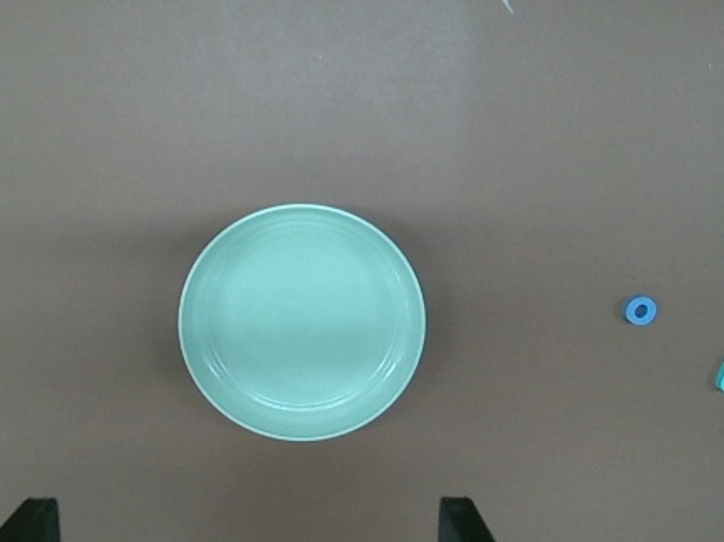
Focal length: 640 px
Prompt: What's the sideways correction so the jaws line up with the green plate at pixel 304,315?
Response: 0.020 meters right

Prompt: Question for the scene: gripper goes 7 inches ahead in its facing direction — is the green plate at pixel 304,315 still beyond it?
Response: Yes

